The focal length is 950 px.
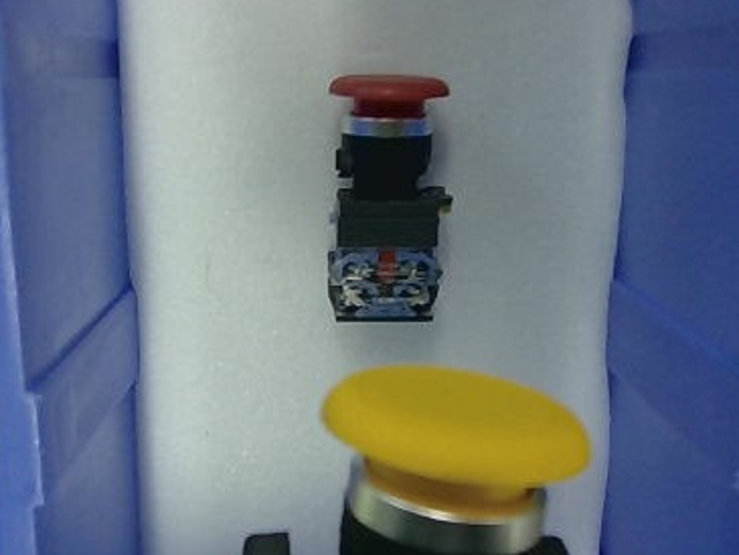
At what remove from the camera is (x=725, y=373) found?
25.0cm

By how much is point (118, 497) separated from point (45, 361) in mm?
84

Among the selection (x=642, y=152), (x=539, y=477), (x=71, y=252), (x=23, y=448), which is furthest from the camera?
(x=642, y=152)

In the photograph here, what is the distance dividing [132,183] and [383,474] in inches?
7.72

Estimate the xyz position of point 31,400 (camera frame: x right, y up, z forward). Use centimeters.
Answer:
(-8.5, -3.1, 23.7)

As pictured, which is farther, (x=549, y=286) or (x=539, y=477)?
(x=549, y=286)

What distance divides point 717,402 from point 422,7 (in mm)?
152

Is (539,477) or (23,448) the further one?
(23,448)

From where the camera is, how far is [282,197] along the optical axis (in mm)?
318

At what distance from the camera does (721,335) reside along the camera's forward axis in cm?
25.7

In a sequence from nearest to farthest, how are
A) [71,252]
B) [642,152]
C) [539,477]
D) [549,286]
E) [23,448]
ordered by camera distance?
[539,477], [23,448], [71,252], [642,152], [549,286]

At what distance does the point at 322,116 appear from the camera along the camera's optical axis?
31.3 cm

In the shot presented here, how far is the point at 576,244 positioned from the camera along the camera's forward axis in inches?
12.87

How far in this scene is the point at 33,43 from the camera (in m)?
0.236

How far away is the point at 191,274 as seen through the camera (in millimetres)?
323

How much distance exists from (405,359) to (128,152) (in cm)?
11.8

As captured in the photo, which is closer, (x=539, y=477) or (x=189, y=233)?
(x=539, y=477)

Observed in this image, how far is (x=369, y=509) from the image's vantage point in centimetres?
14.6

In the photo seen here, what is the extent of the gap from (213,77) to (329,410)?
0.584 ft

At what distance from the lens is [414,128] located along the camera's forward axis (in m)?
0.295

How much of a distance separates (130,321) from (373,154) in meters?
0.099

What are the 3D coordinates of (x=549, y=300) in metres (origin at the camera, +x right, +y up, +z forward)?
(0.063, -0.008, 0.331)

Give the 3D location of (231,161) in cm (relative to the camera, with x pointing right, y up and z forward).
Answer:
(-4.6, 3.9, 31.5)
